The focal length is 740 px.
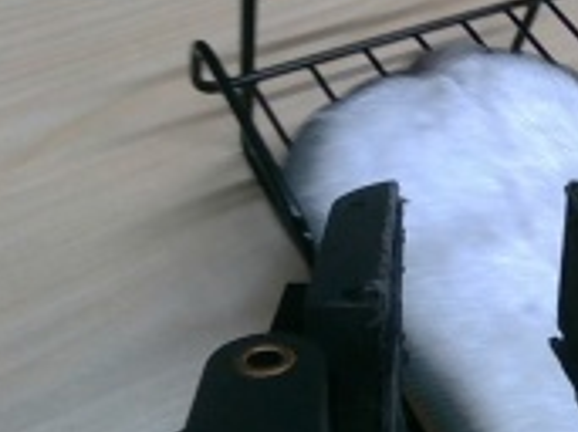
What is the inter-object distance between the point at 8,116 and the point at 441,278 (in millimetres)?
143

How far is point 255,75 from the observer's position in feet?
0.649

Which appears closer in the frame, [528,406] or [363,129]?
[528,406]

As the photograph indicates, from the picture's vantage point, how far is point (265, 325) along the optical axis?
0.198 metres

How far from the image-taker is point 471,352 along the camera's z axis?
0.464ft

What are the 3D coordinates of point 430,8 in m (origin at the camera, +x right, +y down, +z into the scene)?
(0.054, -0.079, 0.271)

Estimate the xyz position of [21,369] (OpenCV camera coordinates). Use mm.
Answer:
(-62, 37, 189)

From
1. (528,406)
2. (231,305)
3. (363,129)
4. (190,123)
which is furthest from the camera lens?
(190,123)

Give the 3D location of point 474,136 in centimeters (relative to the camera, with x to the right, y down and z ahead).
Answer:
(4.5, -1.9, 17.0)

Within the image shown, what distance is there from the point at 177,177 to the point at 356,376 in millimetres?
152

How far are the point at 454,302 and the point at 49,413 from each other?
10.0cm

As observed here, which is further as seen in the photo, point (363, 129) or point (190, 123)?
point (190, 123)

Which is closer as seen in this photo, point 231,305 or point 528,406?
point 528,406

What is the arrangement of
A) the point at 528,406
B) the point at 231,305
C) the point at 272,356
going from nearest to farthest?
1. the point at 272,356
2. the point at 528,406
3. the point at 231,305

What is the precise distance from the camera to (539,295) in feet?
0.486

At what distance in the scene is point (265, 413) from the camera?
0.213 feet

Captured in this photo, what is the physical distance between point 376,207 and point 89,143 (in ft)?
0.485

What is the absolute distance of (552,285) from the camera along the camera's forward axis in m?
0.150

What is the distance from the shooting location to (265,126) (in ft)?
0.769

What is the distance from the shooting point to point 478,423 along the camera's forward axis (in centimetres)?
13.5

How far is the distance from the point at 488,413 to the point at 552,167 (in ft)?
0.208

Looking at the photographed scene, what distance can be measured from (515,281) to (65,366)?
11.0 cm

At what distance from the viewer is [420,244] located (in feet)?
0.505
